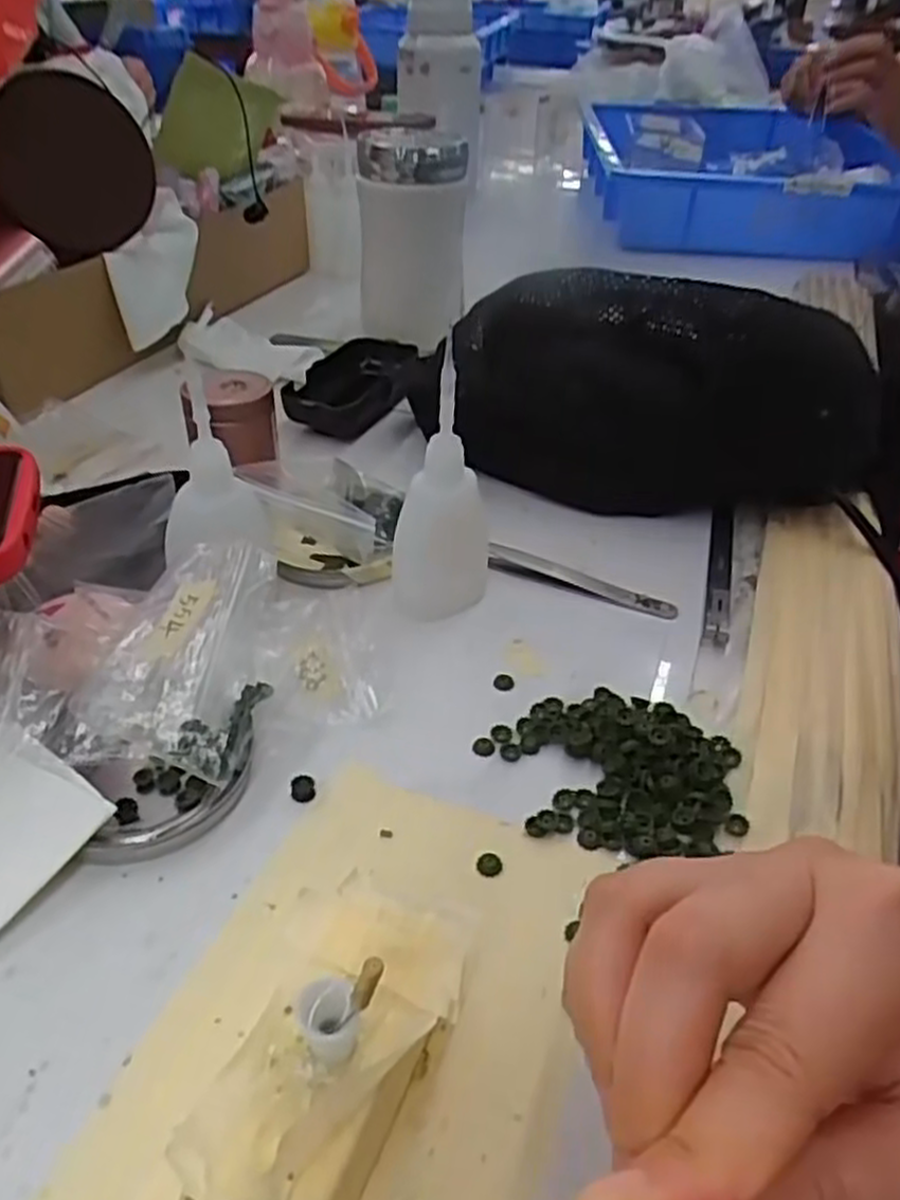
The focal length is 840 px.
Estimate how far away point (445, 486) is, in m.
0.34
